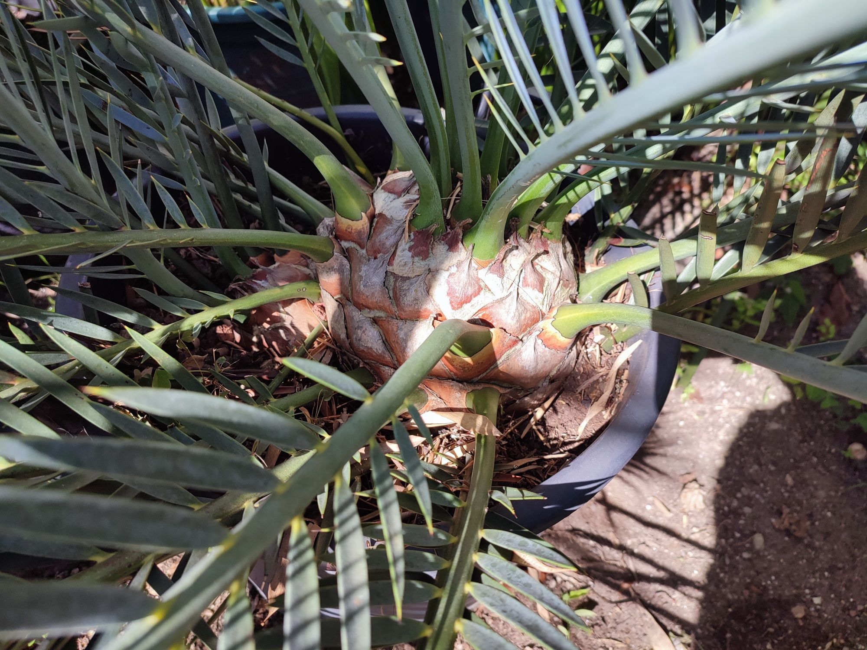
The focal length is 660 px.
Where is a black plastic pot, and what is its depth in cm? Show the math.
Location: (642, 361)
Edge pixels: (256, 123), (638, 448)
Size in the image = √((638 - 256)² + (448 - 123)²) = 502 px
Actual size ≈ 42.0 cm
Depth = focal length × actual size / size in the image = 660 × 42.0 / 502 = 55.2 cm
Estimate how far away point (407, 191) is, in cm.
54.0
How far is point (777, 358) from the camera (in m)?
0.385
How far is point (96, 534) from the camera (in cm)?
24.9
